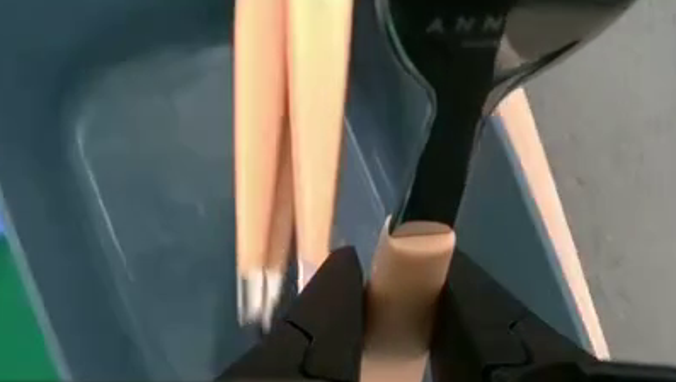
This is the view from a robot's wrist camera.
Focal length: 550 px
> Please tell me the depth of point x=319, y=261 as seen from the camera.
The depth is 17.5 cm.
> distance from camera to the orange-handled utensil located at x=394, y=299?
Estimated at 8.9 cm.
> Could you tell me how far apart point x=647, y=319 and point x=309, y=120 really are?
Approximately 122.5 cm.
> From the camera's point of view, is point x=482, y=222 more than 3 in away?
Yes
